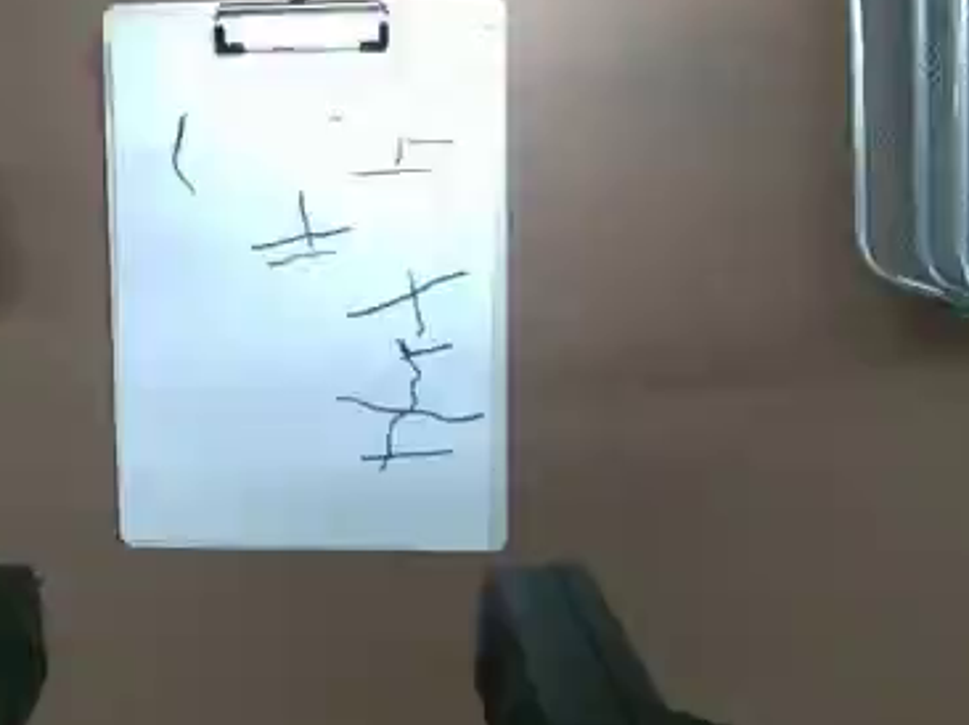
Query: In which direction, left or right, would the paper at (305, 202) travel across the frame if it were taken away from the middle?
Result: Left.
Query: A puck slides from the paper at (305, 202) horizontally toward the left border of the image. Will it go over the image's central vertical line?
Result: No.
